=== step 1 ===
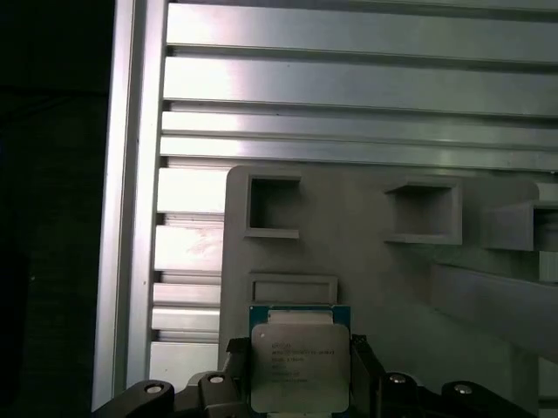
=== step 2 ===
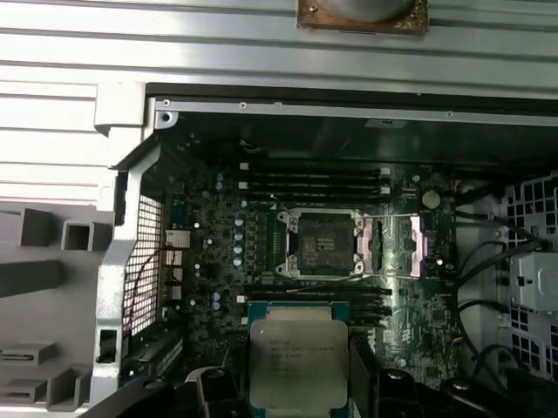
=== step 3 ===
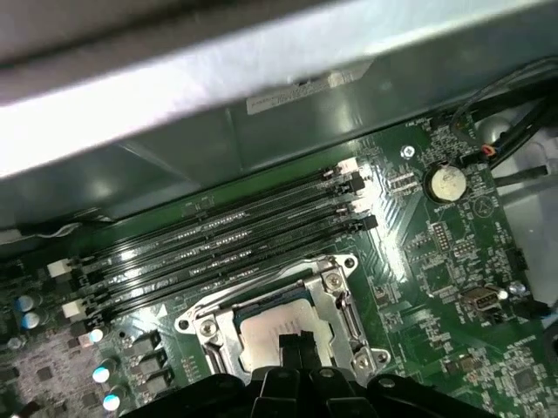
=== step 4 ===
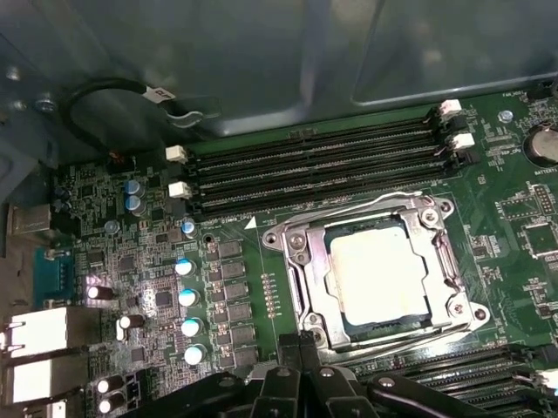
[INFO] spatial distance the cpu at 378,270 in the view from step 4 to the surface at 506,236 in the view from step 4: 74 mm
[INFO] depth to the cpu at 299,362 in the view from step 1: 146 mm
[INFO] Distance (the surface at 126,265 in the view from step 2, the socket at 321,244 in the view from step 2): 207 mm
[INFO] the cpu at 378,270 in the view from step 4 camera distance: 167 mm
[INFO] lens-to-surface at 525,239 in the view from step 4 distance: 179 mm
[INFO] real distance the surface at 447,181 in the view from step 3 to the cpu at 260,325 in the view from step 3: 127 mm
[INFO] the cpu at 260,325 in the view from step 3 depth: 178 mm
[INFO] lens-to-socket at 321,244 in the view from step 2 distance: 366 mm
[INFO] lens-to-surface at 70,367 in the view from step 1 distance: 1030 mm
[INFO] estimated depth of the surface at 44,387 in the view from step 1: 1028 mm
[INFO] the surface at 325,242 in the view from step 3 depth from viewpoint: 187 mm
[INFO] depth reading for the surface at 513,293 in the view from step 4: 171 mm
